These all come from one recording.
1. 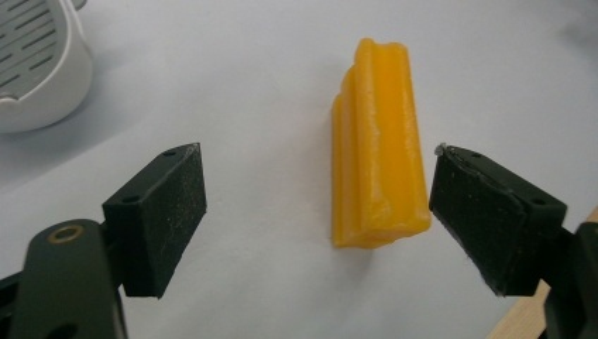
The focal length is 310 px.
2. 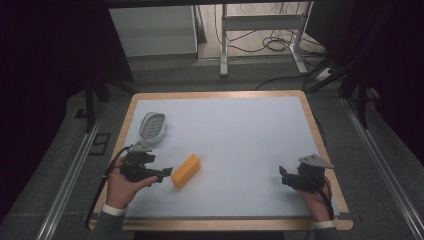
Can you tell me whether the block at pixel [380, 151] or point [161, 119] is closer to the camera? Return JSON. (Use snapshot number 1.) {"value": "block at pixel [380, 151]"}
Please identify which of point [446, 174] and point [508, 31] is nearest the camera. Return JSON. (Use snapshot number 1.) {"value": "point [446, 174]"}
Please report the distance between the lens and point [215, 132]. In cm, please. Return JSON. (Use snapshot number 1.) {"value_cm": 21.1}
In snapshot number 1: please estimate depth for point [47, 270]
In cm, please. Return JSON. {"value_cm": 5.8}
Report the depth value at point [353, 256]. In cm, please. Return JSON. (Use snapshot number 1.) {"value_cm": 19.1}
